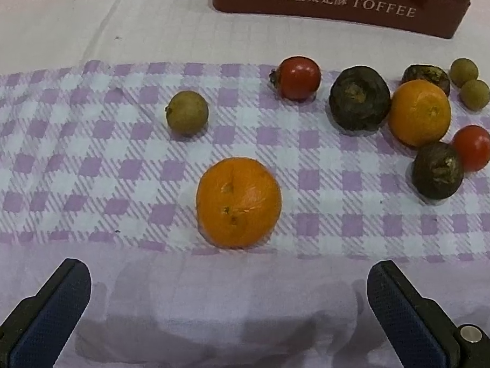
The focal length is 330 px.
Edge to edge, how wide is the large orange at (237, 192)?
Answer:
3.9 centimetres
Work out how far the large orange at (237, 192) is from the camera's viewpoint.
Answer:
14.5 centimetres
